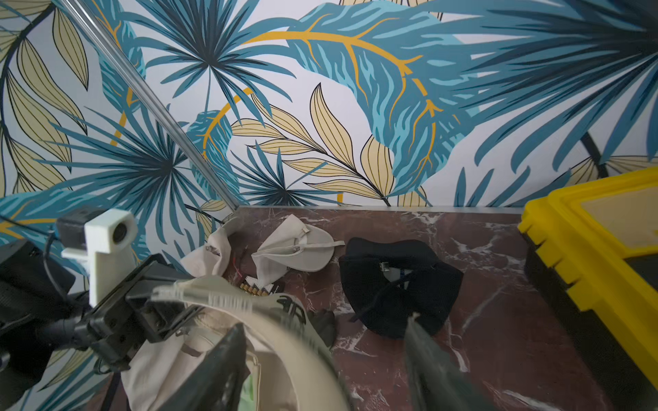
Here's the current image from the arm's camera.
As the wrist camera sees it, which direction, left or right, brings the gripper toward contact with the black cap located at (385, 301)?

right

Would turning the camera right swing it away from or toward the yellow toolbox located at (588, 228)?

toward

